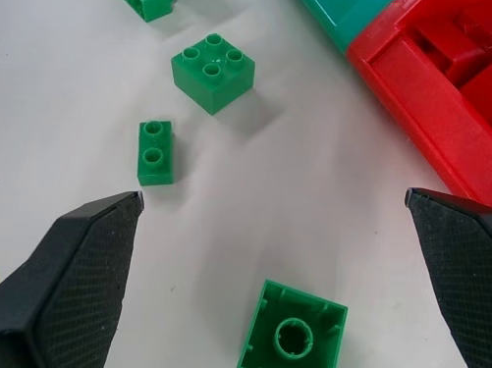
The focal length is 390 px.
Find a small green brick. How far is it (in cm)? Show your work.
Location: (153, 152)
Endpoints: (138, 153), (172, 153)
Size in the image = 172 - 138 = 34 px
Actual size: about 1.5 cm
Distance = focal length * actual size / size in the image = 390 * 1.5 / 34 = 17.2 cm
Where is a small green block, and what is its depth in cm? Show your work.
Location: (296, 334)
Endpoints: (251, 325), (337, 354)
Size in the image = sqrt((337 - 251)^2 + (354 - 325)^2) = 91 px
Actual size: about 3.2 cm
Distance = focal length * actual size / size in the image = 390 * 3.2 / 91 = 13.7 cm
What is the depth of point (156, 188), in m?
0.188
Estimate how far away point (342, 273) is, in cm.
16.8
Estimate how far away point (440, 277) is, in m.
0.089
